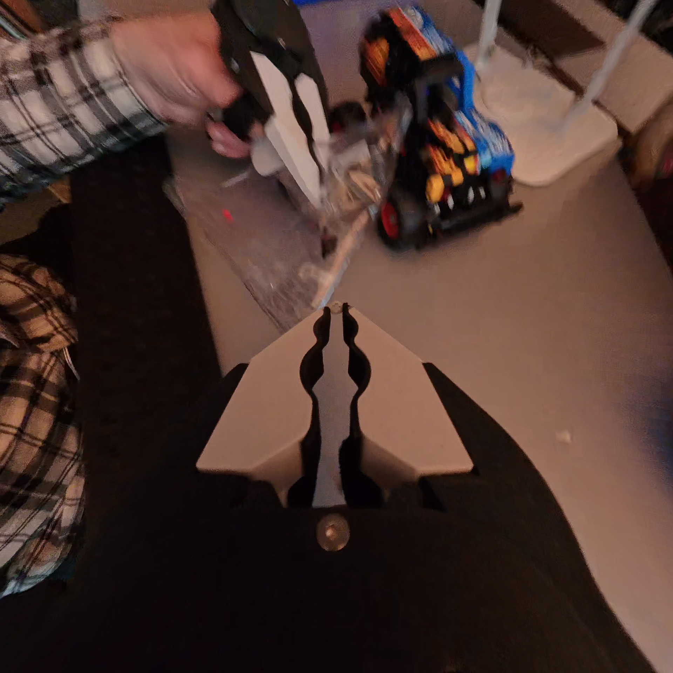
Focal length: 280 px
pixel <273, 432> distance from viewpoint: 7.1 centimeters
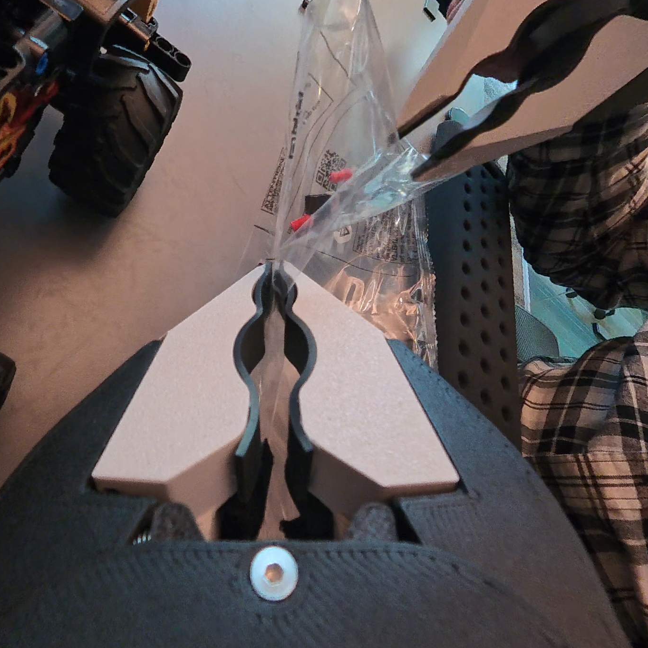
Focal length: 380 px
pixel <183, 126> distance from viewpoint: 18.5 centimeters
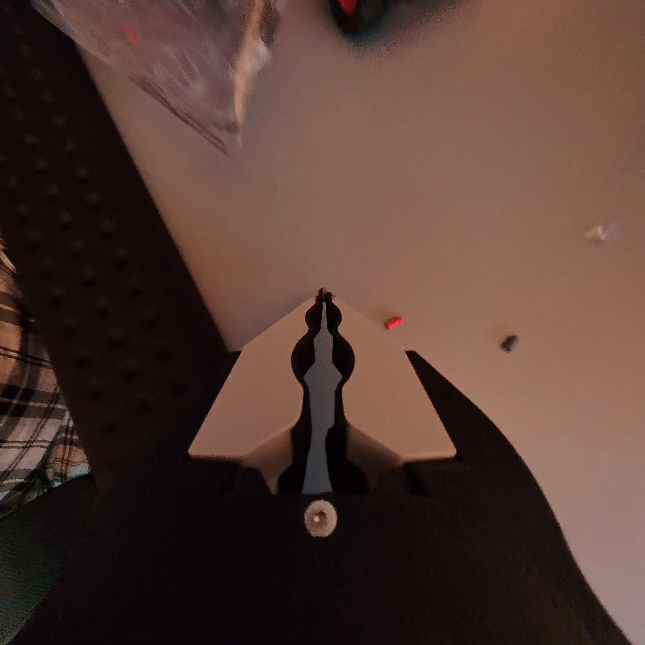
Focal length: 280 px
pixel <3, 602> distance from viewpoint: 24.8 centimeters
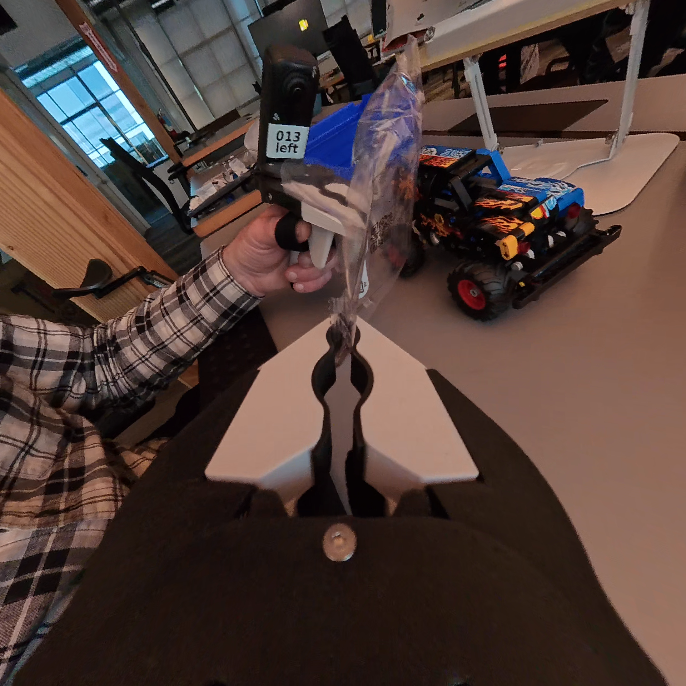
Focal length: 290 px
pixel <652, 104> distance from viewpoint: 38.2 centimeters
